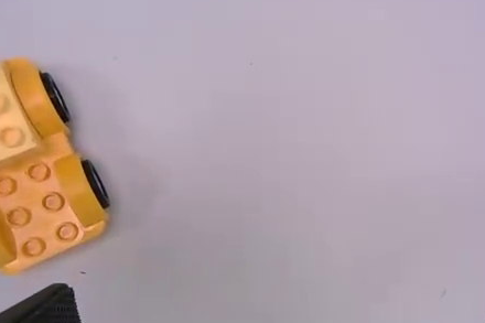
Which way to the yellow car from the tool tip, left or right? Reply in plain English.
Left, I think.
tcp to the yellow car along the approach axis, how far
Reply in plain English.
10.8 centimeters forward.
